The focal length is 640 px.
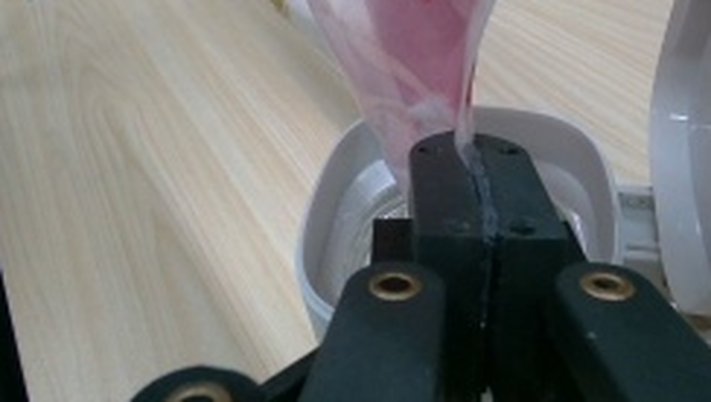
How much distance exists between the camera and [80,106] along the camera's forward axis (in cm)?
37.8

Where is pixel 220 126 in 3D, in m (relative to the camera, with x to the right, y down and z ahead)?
(-0.072, -0.041, 0.348)

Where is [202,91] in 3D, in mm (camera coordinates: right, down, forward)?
(-88, -64, 370)

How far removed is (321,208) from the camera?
0.165m

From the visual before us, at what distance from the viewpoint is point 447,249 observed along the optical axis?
0.081 m

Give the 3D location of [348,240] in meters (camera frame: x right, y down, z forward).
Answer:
(-0.002, 0.010, 0.172)

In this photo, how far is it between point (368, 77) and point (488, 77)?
0.224m

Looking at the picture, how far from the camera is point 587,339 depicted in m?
0.064

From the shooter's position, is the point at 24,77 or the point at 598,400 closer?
the point at 598,400

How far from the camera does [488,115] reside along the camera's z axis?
0.570 ft

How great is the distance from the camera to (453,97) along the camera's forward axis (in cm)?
11.2

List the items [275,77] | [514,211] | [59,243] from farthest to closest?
[275,77]
[59,243]
[514,211]

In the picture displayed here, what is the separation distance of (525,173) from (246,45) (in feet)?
1.078

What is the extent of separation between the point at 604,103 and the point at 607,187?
186 millimetres

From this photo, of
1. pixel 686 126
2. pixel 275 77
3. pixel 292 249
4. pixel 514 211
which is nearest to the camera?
pixel 514 211

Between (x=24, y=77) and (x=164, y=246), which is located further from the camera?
(x=24, y=77)

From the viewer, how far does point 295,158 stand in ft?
1.056

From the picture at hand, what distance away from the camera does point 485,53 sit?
1.175 ft

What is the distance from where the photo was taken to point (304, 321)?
258mm

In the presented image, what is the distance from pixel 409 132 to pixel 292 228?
166mm

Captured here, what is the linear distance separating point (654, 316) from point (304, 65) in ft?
1.075

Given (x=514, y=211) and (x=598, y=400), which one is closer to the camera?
(x=598, y=400)

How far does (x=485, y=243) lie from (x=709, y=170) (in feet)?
0.276
